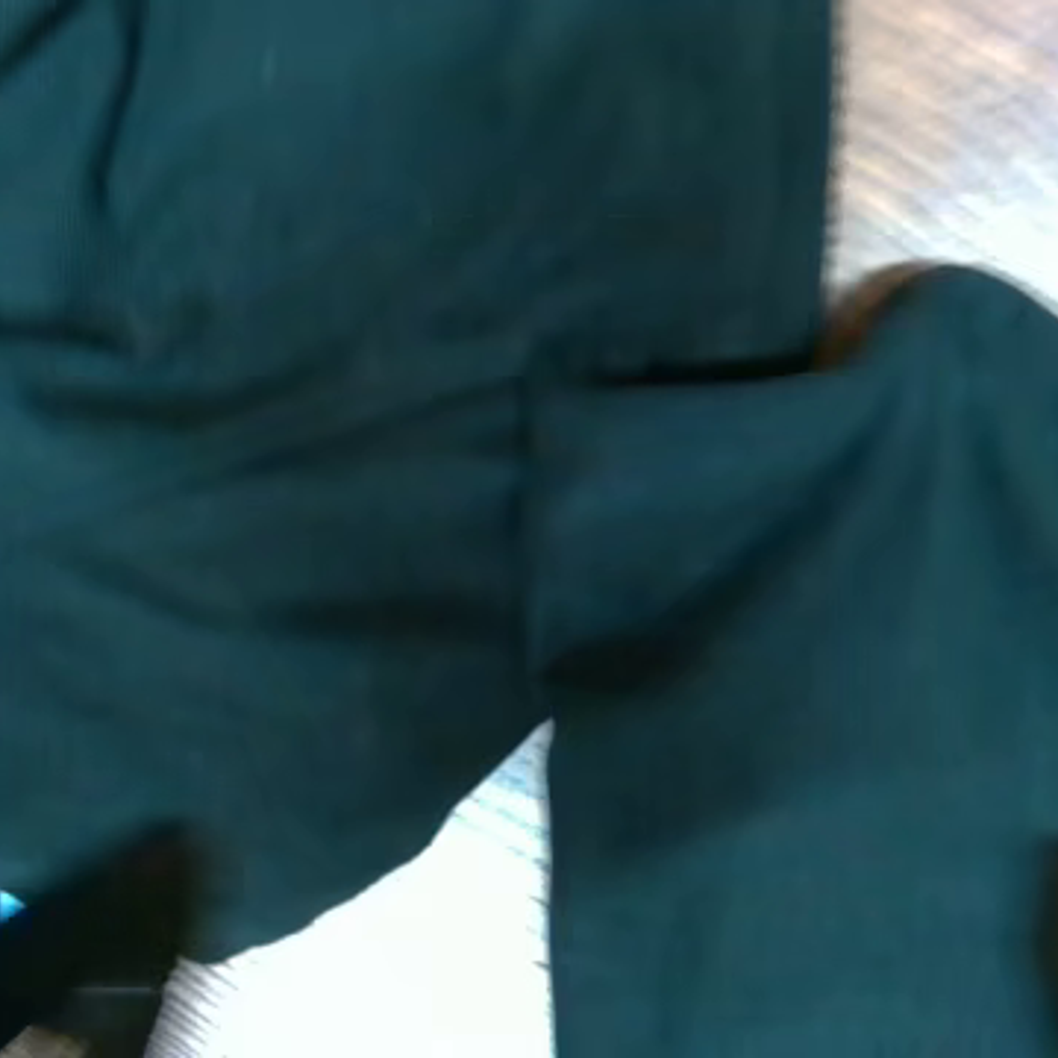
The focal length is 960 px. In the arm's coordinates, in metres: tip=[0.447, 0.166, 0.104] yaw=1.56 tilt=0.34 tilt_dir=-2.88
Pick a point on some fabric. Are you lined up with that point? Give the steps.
Fabric: at (271, 454)
Where the gripper would land: (666, 630)
Gap right in the image ≈ -0.077 m
Gap up in the image ≈ 0.036 m
Image right, in the arm's axes = (cos(yaw), sin(yaw)) = (cos(1.56), sin(1.56)) = (0.011, 1.000)
Image up, in the arm's axes = (-sin(yaw), cos(yaw)) = (-1.000, 0.011)
Move = gap right * image right + gap up * image up = -0.077 * (0.011, 1.000) + 0.036 * (-1.000, 0.011) = (-0.037, -0.077) m
Target = tip + move = (0.447, 0.166) + (-0.037, -0.077) = (0.410, 0.089) m
Length of the move = sqrt((-0.037)^2 + (-0.077)^2) = 0.085 m
Lined up (within 0.02 m)? 0.085 >= 0.02, so no
